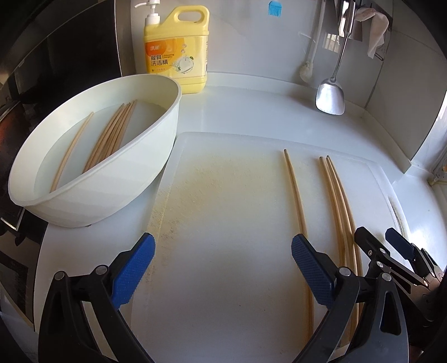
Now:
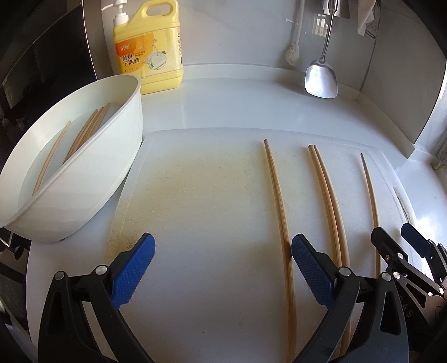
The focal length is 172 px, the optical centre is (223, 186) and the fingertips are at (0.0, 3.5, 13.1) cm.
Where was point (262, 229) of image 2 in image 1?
[283, 226]
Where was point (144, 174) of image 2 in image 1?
[181, 168]
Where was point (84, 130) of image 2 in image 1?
[113, 122]
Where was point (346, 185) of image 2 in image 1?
[350, 192]
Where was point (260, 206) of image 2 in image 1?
[284, 205]
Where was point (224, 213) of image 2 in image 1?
[255, 209]
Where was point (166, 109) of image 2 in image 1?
[193, 113]
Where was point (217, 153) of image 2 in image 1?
[246, 158]
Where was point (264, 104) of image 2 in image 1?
[281, 117]
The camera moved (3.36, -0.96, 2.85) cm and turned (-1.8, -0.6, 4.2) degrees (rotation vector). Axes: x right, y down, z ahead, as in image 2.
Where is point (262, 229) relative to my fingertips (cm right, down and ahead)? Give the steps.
Same point in image 1: (283, 226)
Lens distortion: too large to triangulate
Depth: about 13.0 cm
Right of the camera: about 3.0 cm
Down from the camera: about 3.4 cm
From the fingertips = (right, down, depth) - fingertips = (3.0, 3.4, 13.0) - (0.0, 3.5, 13.1) = (3.0, -0.1, -0.1) cm
Would closing now pinch that exact spot? maybe
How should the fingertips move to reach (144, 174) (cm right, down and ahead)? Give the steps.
Same point in image 1: (181, 168)
Lens distortion: too large to triangulate
Depth: about 16.1 cm
Right of the camera: about -8.1 cm
Down from the camera: about -1.3 cm
From the fingertips = (right, down, depth) - fingertips = (-8.1, -1.3, 16.1) - (0.0, 3.5, 13.1) = (-8.1, -4.8, 3.0) cm
Would closing now pinch that exact spot? no
